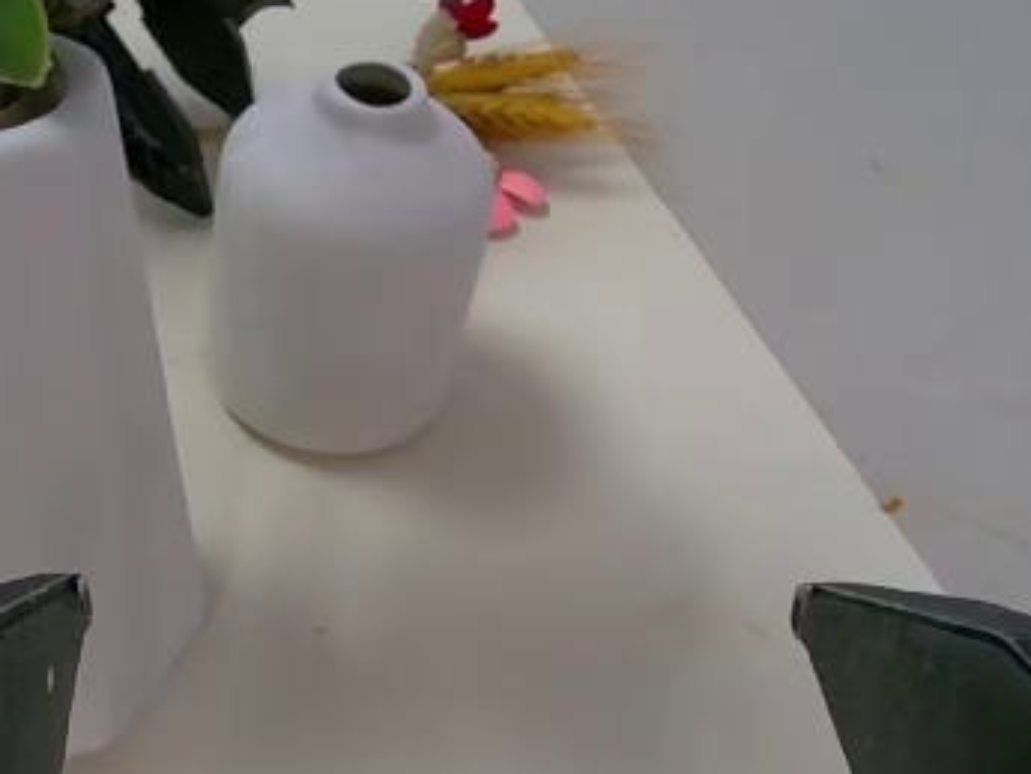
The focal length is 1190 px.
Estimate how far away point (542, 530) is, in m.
0.33
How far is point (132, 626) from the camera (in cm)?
24.3
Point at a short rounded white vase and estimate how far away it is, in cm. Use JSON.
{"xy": [354, 183], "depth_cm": 27.5}
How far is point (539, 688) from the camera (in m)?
0.29
